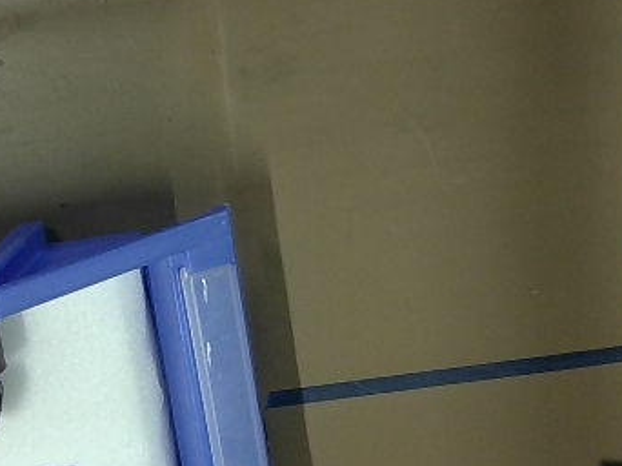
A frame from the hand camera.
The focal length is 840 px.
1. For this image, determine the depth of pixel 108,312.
Maybe 44.8 centimetres.
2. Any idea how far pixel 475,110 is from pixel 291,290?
Best guess: 14.4 centimetres.
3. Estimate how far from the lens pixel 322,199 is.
The camera is 47.2 centimetres from pixel 322,199.
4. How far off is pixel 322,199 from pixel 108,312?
Looks like 13.2 centimetres.
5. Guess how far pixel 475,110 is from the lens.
It's roughly 46.8 centimetres from the lens.
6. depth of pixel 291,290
It's roughly 48.3 centimetres from the lens.
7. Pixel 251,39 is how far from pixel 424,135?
About 10.9 centimetres, straight-line.
